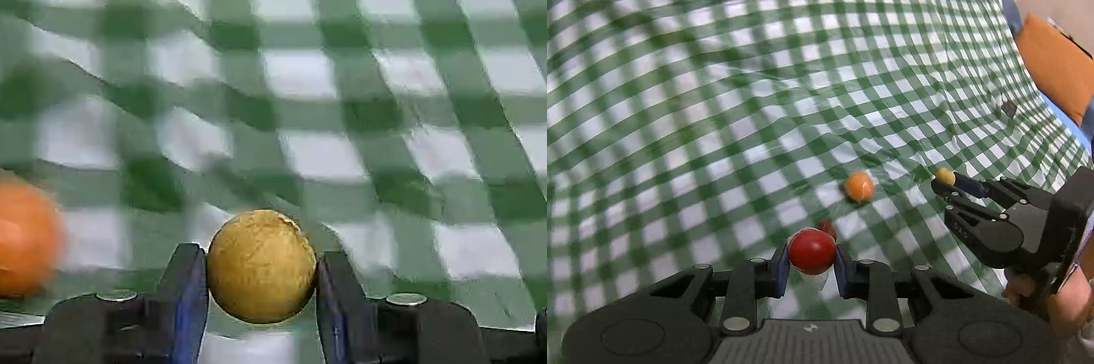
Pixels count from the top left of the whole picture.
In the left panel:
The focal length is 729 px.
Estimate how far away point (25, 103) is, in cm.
31.8
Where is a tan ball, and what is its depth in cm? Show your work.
Position in the image: (263, 266)
Opposite edges: (206, 267), (316, 267)
Size in the image = 316 - 206 = 110 px
Actual size: about 2.1 cm
Distance from the camera = focal length * actual size / size in the image = 729 * 2.1 / 110 = 13.9 cm
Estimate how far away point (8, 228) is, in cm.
22.7
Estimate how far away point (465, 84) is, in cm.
37.0
